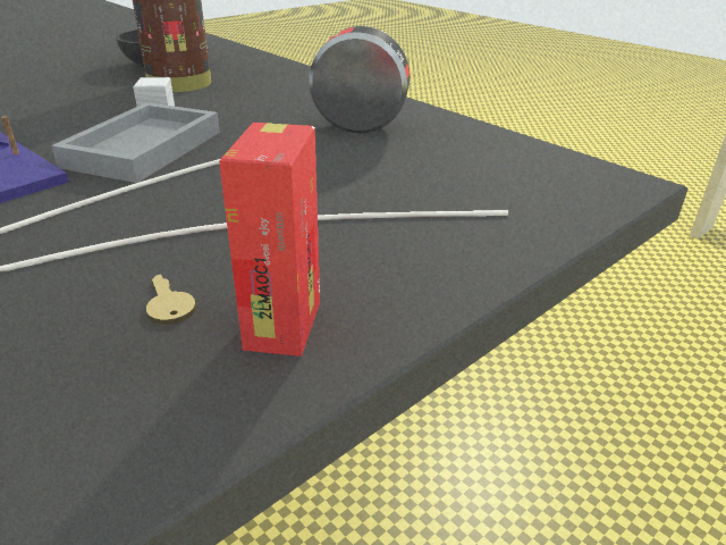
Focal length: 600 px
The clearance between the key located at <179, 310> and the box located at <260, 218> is 34 millimeters.
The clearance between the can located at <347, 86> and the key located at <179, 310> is 249 millimeters.
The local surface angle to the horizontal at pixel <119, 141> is 1 deg.
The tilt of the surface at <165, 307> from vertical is 89 deg.
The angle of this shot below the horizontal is 33 deg.
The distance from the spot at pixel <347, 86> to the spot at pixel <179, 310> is 281 millimeters.
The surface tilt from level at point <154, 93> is 90 deg.
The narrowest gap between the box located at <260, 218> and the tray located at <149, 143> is 184 millimeters.
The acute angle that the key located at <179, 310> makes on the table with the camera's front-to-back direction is 48 deg.
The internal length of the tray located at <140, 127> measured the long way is 101 millimeters.
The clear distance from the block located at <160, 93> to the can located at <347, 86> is 140 millimeters.
